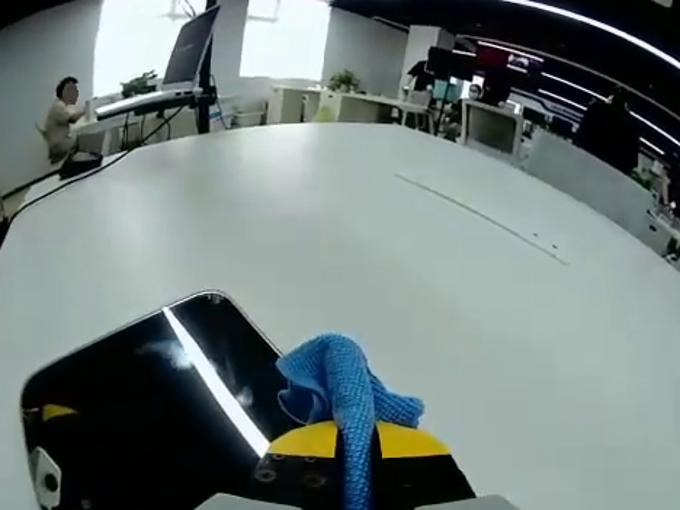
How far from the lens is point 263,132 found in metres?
0.683

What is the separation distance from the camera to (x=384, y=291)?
0.703 ft

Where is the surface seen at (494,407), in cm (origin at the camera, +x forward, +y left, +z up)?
(13.7, -8.6, -8.2)

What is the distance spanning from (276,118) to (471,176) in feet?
15.040

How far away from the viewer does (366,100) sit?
12.847 ft

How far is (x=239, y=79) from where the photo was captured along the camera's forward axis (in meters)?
4.142

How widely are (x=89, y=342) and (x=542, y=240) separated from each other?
1.615 ft

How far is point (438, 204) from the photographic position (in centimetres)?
39.1

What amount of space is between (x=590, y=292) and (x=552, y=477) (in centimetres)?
25.3

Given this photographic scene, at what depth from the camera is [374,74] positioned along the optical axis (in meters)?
5.538

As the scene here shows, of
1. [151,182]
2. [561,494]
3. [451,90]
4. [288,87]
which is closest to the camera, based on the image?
[561,494]

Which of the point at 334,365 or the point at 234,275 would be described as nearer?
the point at 334,365

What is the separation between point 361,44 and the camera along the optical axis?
5058mm

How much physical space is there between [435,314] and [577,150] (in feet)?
3.132

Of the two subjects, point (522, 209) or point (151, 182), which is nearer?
point (151, 182)

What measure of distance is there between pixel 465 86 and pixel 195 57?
4326mm

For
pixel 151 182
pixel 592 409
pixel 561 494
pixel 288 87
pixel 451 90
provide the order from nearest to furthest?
pixel 561 494
pixel 592 409
pixel 151 182
pixel 451 90
pixel 288 87

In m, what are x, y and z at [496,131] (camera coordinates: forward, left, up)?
(1.691, -1.006, 0.830)

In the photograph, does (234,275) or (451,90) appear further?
(451,90)

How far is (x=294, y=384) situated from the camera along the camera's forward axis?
0.120 meters

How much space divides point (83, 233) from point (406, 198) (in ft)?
1.276

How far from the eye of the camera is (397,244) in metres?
0.275

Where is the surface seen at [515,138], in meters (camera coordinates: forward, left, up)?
(1.603, -1.094, 0.763)
